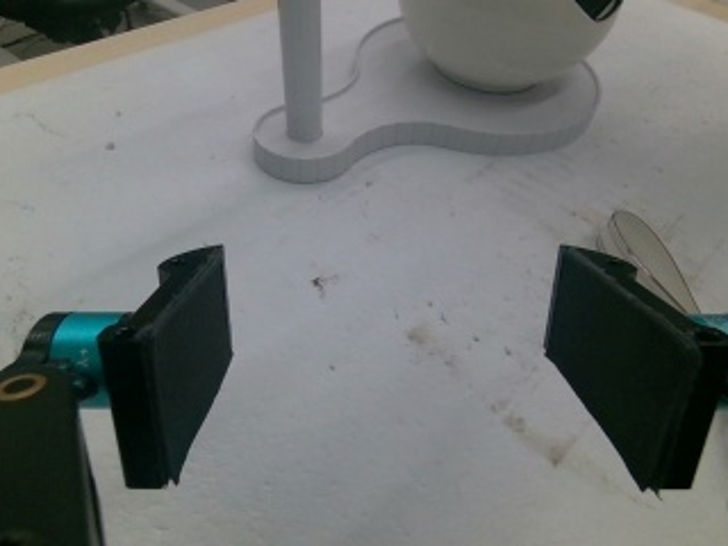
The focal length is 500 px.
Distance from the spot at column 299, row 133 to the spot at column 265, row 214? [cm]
5.3 cm or so.
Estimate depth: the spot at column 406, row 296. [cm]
Roughly 22.8 cm from the viewpoint.
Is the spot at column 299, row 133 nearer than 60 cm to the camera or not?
yes
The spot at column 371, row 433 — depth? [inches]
Somewhere near 7.3 in.
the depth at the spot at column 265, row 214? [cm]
About 25.4 cm.
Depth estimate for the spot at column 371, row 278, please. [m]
Maybe 0.233 m.
